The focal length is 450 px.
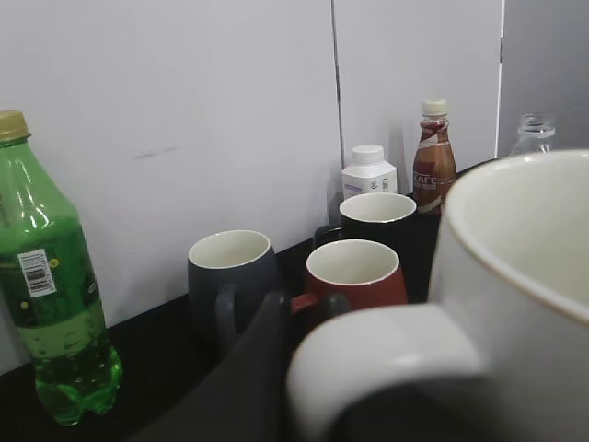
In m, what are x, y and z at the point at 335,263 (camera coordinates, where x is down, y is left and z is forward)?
(0.054, -0.038, 0.418)

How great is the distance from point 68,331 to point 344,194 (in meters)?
0.372

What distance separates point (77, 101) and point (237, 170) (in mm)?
185

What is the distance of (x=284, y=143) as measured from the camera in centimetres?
56.9

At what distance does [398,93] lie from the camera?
68.8 centimetres

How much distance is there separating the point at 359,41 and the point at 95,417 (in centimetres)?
52.4

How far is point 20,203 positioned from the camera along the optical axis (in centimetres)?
30.5

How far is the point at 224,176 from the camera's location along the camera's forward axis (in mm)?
523

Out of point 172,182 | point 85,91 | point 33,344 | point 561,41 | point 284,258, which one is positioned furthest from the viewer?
point 561,41

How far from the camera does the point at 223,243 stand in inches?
18.16

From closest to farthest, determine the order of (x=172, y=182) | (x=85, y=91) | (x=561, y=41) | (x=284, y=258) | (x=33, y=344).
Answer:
(x=33, y=344)
(x=85, y=91)
(x=172, y=182)
(x=284, y=258)
(x=561, y=41)

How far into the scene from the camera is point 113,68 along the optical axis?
0.424 m

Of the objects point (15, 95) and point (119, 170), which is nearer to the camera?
point (15, 95)

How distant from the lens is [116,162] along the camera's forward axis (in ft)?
1.452

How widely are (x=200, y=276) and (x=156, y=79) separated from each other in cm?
20.1

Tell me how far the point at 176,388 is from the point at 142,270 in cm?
14.9

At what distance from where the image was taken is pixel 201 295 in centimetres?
40.5

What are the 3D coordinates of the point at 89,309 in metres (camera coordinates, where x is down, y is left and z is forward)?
(0.077, 0.152, 0.339)

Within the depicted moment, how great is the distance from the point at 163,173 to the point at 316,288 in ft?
0.703

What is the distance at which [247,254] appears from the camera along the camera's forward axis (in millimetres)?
457

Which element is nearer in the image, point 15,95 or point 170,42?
point 15,95

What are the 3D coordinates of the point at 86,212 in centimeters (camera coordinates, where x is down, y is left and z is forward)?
(0.6, 19.9, 43.4)

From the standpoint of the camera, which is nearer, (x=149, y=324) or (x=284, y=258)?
(x=149, y=324)
